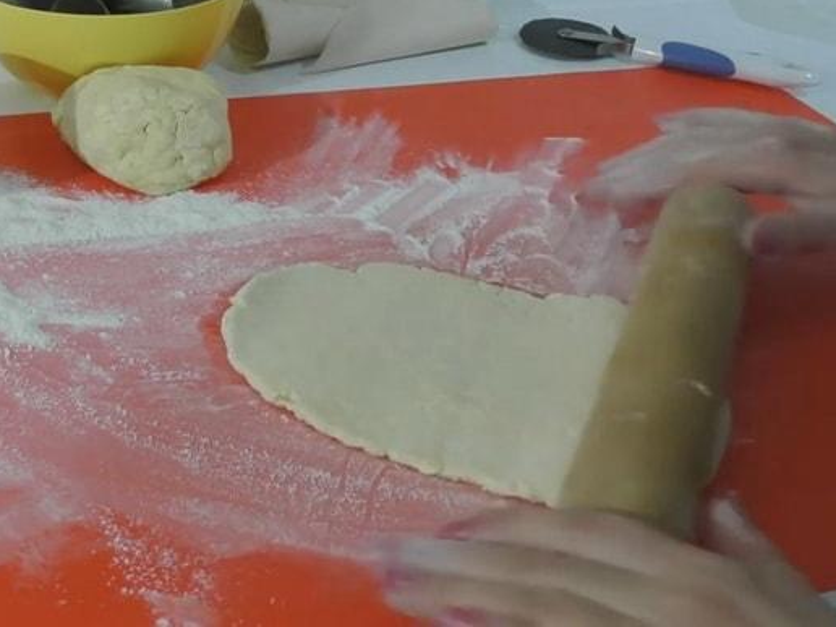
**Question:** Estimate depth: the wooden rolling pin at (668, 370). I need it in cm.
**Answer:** about 100cm

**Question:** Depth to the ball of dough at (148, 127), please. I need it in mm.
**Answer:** about 1176mm

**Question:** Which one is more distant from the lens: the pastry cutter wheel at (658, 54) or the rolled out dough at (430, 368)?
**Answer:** the pastry cutter wheel

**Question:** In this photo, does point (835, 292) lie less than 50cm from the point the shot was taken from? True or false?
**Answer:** false

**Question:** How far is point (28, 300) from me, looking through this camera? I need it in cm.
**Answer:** about 109cm

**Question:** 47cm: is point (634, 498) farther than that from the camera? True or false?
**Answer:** true

